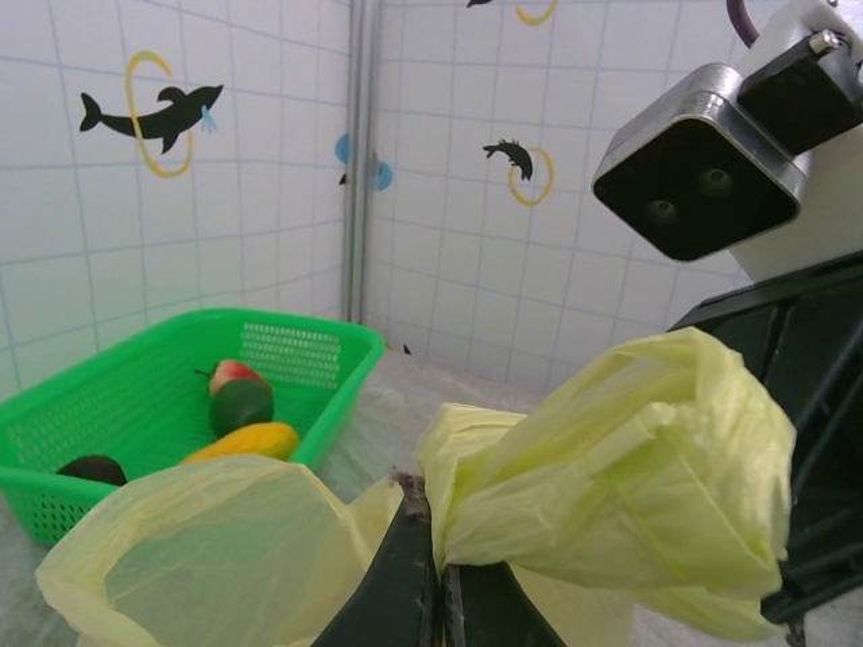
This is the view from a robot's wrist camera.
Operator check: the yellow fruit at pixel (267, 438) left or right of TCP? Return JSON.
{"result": "left"}

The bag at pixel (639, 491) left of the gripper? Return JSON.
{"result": false}

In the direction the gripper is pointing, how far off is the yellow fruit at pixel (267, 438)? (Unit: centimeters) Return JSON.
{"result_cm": 32.6}

